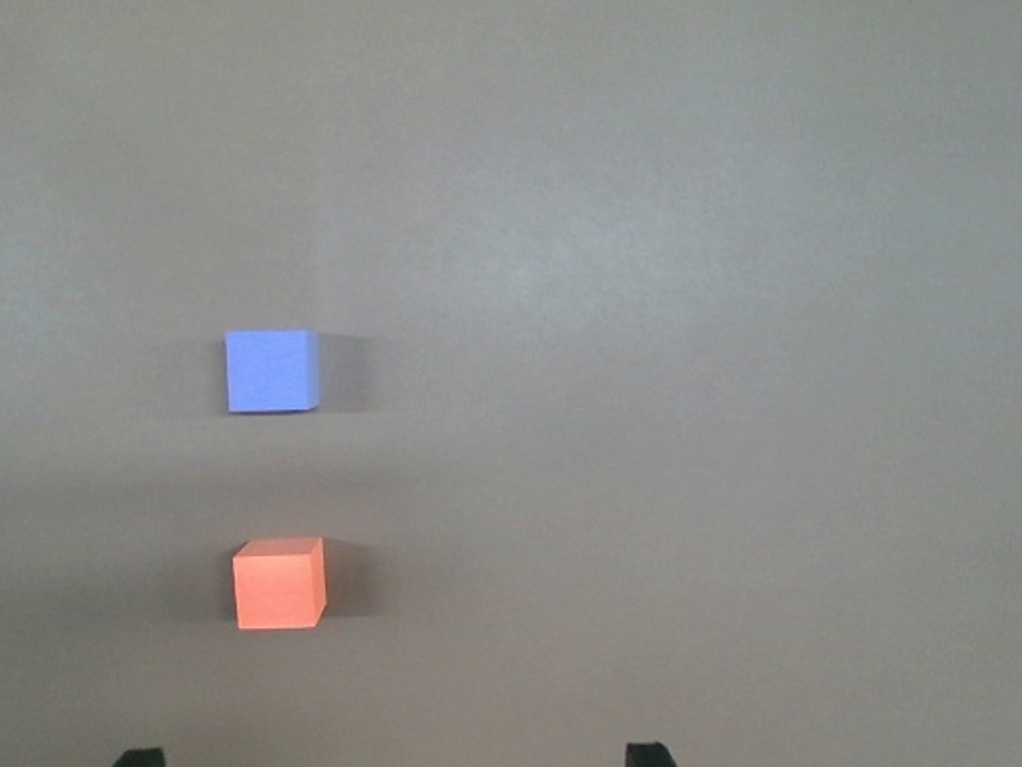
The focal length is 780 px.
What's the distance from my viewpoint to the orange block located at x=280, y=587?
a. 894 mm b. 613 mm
b
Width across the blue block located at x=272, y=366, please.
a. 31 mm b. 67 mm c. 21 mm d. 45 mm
b
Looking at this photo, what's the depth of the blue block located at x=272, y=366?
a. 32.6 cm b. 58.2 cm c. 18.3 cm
b
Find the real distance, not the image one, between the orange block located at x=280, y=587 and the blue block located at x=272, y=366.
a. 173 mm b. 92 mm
a
